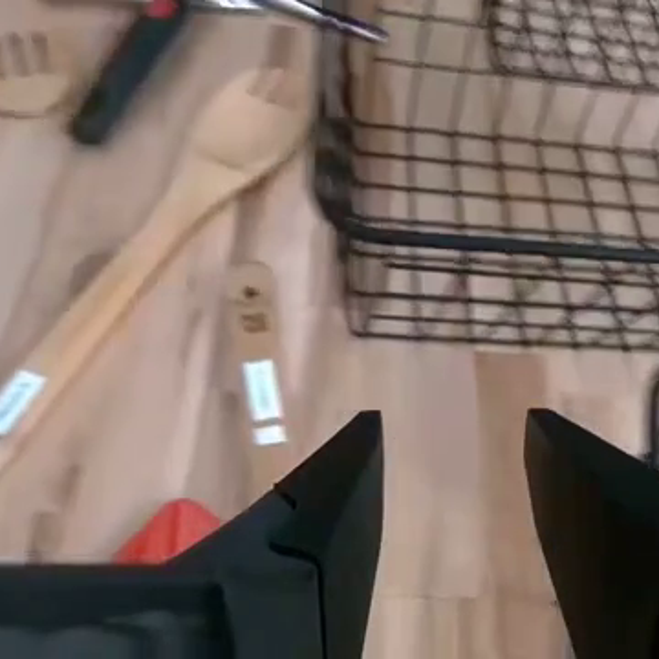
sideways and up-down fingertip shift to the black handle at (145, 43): Left by 16.6 cm, up by 9.2 cm
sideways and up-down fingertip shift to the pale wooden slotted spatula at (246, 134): Left by 10.5 cm, up by 4.1 cm
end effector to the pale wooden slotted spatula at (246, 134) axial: 26.7 cm
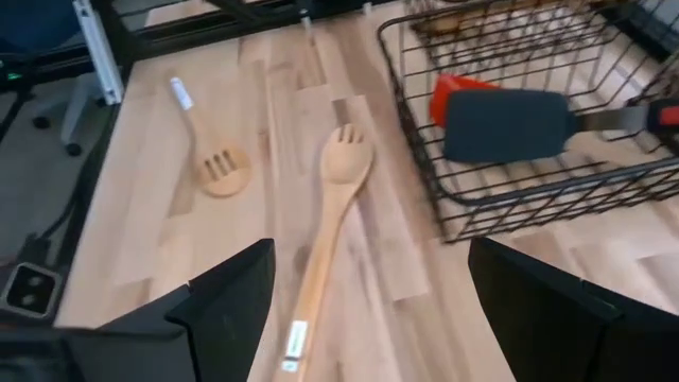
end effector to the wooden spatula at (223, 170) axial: 29.8 cm
